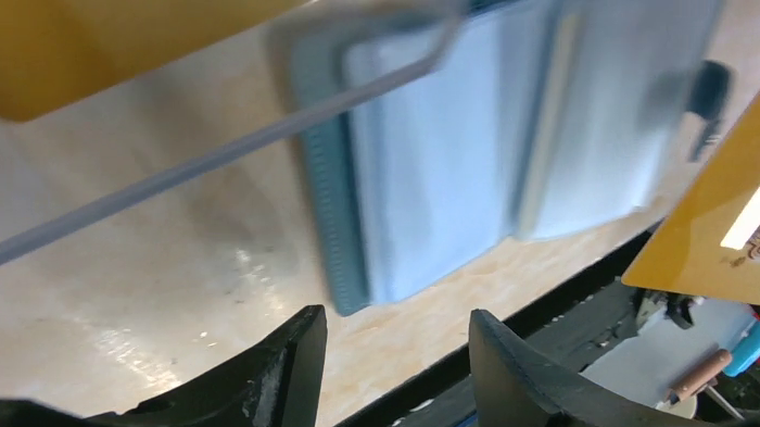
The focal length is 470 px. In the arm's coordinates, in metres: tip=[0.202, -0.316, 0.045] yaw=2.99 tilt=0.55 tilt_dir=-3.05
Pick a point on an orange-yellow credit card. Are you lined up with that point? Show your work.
Orange-yellow credit card: at (717, 254)
Where the gripper would land: (353, 269)
Error right in the picture ≈ 0.083 m
Error up in the picture ≈ 0.025 m
Picture right, in the arm's axes = (cos(yaw), sin(yaw)) = (cos(2.99), sin(2.99)) = (-0.989, 0.151)
Picture up, in the arm's axes = (-sin(yaw), cos(yaw)) = (-0.151, -0.989)
Move = error right × picture right + error up × picture up = 0.083 × (-0.989, 0.151) + 0.025 × (-0.151, -0.989) = (-0.086, -0.012) m
New position = tip + move = (0.202, -0.316) + (-0.086, -0.012) = (0.116, -0.328) m
Length of the move = √((-0.086)² + (-0.012)²) = 0.087 m
Lined up (within 0.02 m)? 0.087 ≥ 0.02, so no
